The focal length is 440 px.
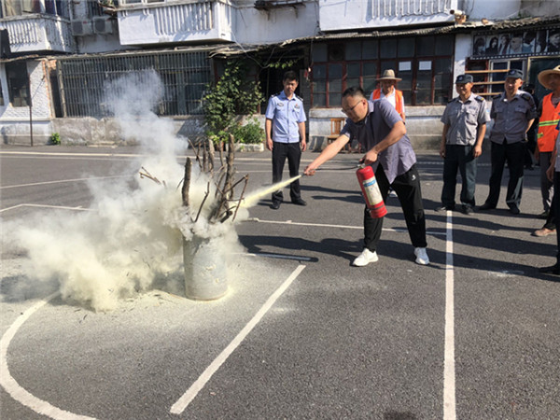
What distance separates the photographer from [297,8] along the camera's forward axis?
17984 mm

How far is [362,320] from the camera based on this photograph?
12.4 feet

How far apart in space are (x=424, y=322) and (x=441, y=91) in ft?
45.8

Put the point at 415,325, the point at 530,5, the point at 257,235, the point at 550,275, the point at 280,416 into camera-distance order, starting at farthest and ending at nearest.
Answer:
the point at 530,5 > the point at 257,235 > the point at 550,275 > the point at 415,325 > the point at 280,416

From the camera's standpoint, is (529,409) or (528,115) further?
(528,115)

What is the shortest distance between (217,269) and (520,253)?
3715mm

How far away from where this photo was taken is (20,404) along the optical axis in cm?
281

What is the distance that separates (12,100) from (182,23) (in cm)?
951

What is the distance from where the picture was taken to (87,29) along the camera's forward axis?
2145cm

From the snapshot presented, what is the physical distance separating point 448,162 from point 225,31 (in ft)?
47.0

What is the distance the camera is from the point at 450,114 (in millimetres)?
6949

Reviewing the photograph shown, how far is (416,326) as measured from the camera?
367cm

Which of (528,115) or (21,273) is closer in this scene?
(21,273)

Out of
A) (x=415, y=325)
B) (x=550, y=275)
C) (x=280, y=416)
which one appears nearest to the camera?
(x=280, y=416)

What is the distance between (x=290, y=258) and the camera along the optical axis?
5344mm

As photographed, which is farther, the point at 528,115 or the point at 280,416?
the point at 528,115

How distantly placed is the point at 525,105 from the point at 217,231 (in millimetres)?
5392

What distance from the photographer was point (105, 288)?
13.1 feet

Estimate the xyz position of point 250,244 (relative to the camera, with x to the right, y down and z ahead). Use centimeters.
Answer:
(-40, 46, 592)

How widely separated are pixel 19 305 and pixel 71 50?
2146 centimetres

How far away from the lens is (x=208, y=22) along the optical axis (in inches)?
726

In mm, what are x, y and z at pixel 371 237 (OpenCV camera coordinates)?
(1043, 312, 5000)

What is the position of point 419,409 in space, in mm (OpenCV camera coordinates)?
(852, 1216, 2689)
